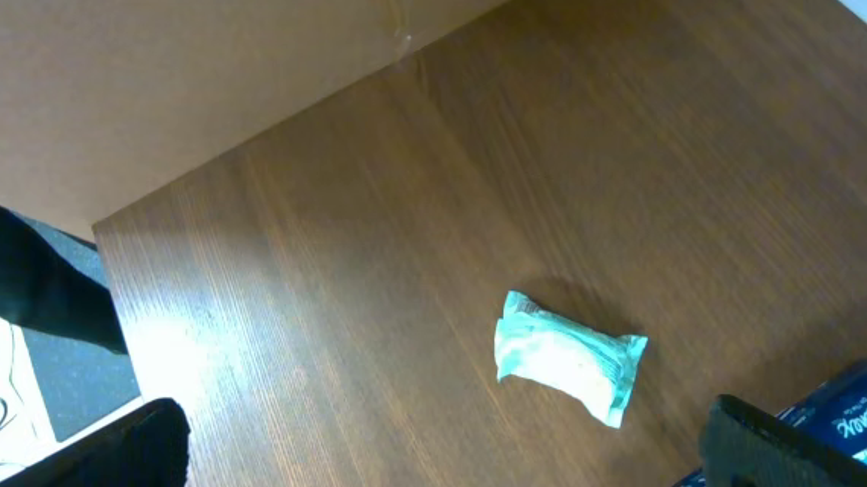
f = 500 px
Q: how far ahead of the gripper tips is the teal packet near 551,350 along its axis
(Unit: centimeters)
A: Roughly 24.6 cm.
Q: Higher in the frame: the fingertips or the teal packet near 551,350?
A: The teal packet near 551,350 is higher in the frame.
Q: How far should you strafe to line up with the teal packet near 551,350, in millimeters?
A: From here, 70 mm to the right.
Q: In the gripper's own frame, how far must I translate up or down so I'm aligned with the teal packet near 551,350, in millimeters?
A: You'd move 171 mm down.
